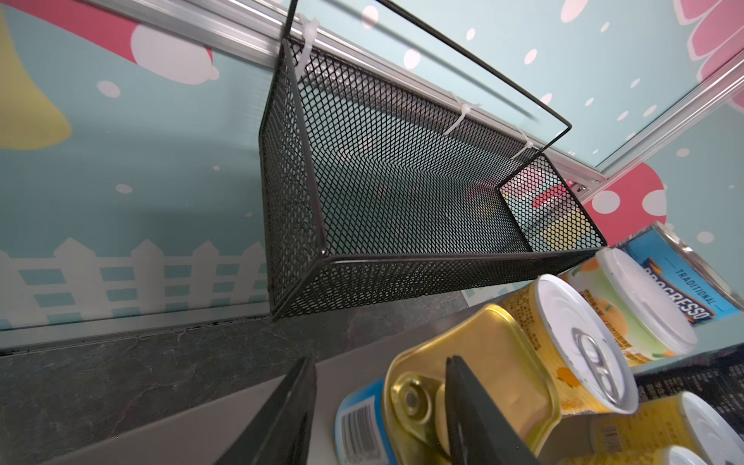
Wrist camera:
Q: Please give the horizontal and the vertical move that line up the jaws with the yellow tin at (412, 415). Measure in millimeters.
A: Right by 12 millimeters / down by 0 millimeters
